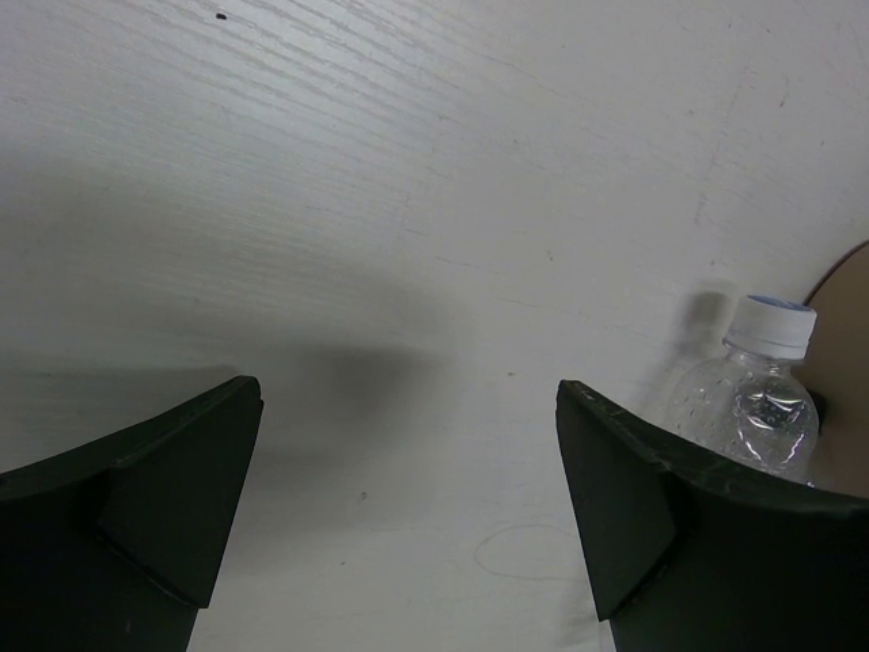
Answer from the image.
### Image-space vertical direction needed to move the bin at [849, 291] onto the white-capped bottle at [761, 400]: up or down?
Down.

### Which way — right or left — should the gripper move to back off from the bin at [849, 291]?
Left.

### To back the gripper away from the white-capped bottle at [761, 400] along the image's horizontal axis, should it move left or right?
Left.

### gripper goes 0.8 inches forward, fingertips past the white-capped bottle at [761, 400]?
No.

